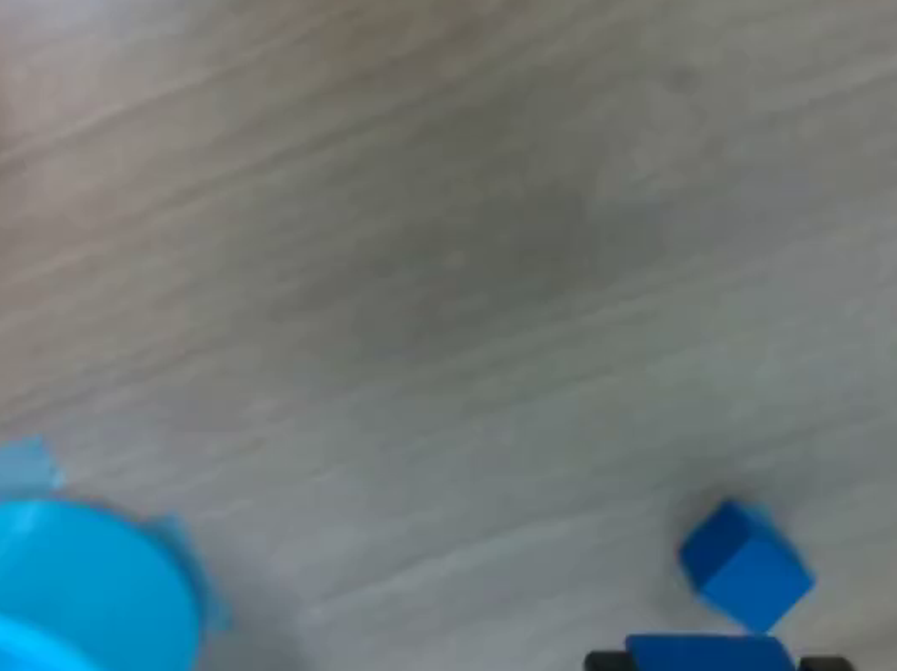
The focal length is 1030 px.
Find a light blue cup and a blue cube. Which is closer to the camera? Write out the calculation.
Light blue cup: at (82, 604), depth ~ 25.7 cm
Blue cube: at (745, 570), depth ~ 29.6 cm
Depths: 25.7 < 29.6
Closer to the camera: light blue cup
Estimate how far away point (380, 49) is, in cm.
26.4
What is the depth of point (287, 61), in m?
0.264
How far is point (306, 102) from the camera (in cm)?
26.7
